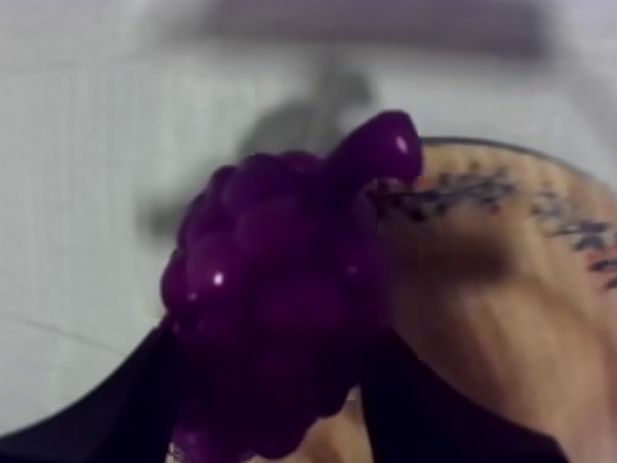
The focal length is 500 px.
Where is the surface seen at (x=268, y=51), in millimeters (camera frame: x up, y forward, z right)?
(76, 201, -17)

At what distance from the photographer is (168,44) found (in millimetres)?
210

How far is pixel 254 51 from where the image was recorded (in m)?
0.20

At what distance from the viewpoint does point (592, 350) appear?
0.615 ft

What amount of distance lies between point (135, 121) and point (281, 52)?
0.08m

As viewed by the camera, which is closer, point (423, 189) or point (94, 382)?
point (423, 189)

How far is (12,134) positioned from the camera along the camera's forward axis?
0.25m

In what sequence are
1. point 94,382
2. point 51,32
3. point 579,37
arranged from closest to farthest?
point 579,37, point 51,32, point 94,382

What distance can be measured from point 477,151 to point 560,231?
47 millimetres

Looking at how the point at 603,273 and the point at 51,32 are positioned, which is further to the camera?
the point at 51,32

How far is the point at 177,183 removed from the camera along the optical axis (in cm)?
22.4

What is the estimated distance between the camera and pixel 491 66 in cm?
18.1

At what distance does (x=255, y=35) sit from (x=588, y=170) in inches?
5.93

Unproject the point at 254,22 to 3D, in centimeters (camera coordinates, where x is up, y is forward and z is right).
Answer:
(9.0, 20.0, -2.3)

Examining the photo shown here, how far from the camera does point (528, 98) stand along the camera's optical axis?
0.18 metres

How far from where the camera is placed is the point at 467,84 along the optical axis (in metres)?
0.18

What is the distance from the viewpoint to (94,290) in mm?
251

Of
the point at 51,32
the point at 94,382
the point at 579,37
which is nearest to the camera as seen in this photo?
the point at 579,37

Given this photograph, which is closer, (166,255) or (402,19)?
(402,19)

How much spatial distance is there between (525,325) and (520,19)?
5.00 inches

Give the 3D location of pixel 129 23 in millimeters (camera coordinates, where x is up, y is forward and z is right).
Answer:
(101, 213, -86)

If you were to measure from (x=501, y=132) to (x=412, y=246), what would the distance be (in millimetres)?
60

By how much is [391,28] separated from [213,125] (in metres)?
0.09
